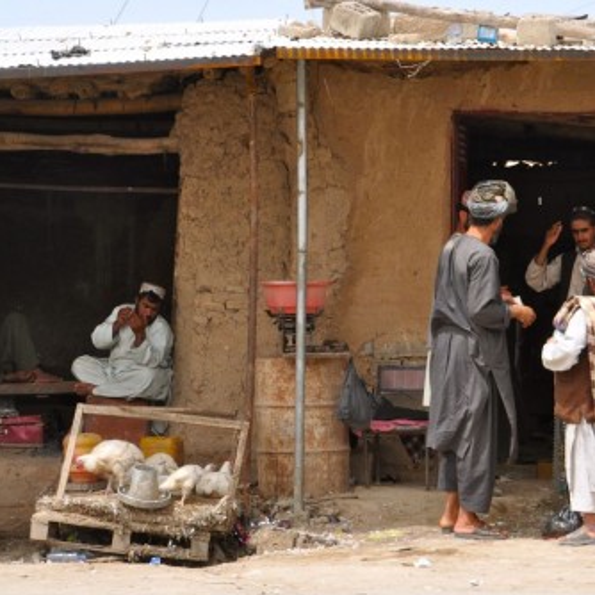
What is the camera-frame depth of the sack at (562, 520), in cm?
953.1
